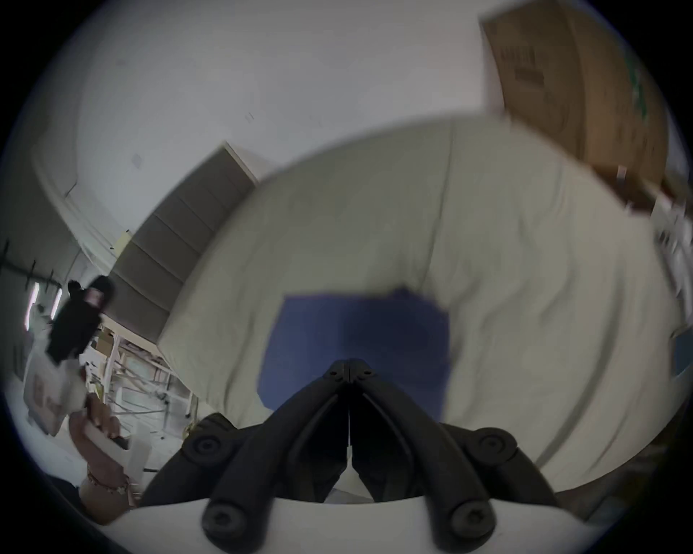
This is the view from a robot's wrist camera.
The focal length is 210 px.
the camera and point (471, 429) more than 30 centimetres apart? (Y/N) Answer: N
distance camera point (365, 270)
[centimeters] Answer: 30.0
I need the depth offset of point (357, 144) relative to point (414, 207), please. [centimeters] Answer: 29.3
If I'm looking through this camera, how far away is point (300, 124) in centimeters? Answer: 83.8
Is it point (484, 205) or point (336, 236) that's closer to the camera? Answer: point (484, 205)
How far off is point (357, 144) from point (336, 236) in centimeters? Answer: 45.7
